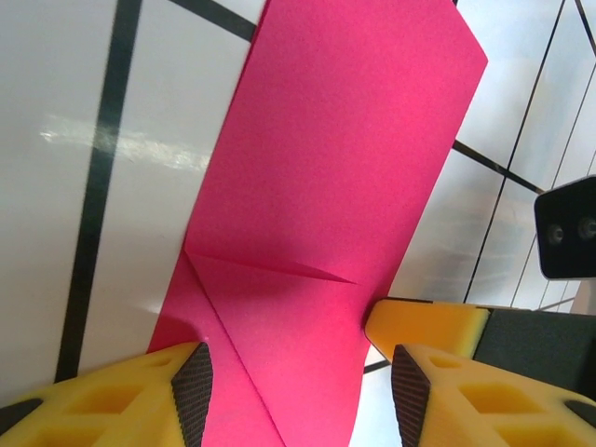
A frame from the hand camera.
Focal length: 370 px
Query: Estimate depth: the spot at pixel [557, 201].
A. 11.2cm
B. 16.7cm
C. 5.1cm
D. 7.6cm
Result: B. 16.7cm
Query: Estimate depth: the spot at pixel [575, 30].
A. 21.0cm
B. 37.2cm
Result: A. 21.0cm
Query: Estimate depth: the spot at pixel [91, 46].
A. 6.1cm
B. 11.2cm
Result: A. 6.1cm
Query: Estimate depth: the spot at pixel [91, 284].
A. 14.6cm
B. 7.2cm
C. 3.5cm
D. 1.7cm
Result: B. 7.2cm
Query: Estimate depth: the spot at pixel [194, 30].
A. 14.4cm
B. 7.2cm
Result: B. 7.2cm
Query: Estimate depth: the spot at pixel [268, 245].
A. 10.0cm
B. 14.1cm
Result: A. 10.0cm
